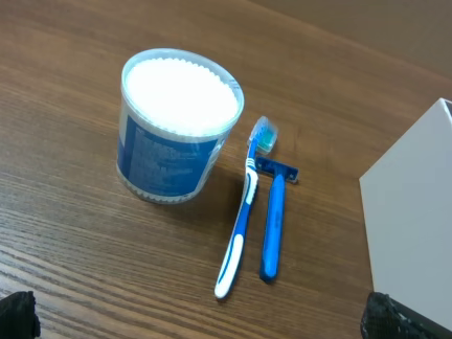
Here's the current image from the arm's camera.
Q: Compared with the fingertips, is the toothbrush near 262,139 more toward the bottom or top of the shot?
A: top
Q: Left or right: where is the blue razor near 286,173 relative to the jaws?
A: right
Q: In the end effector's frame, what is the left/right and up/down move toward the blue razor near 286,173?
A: 0.076 meters right, then 0.050 meters down
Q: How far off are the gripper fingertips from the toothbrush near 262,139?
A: approx. 0.247 meters
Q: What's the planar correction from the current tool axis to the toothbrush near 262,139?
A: 0.057 meters right, then 0.027 meters down
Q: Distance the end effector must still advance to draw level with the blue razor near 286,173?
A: approx. 0.211 meters
